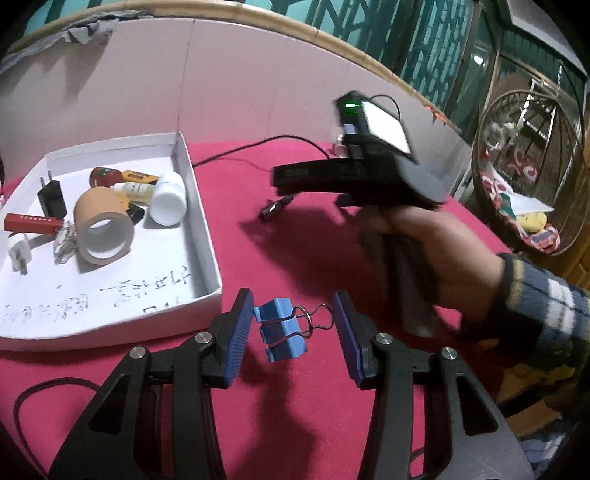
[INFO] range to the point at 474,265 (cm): 12.3
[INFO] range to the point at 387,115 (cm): 19.0
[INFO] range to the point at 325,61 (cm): 40.2
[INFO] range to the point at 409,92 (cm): 68.6
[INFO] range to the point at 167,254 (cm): 17.4
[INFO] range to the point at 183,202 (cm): 18.8
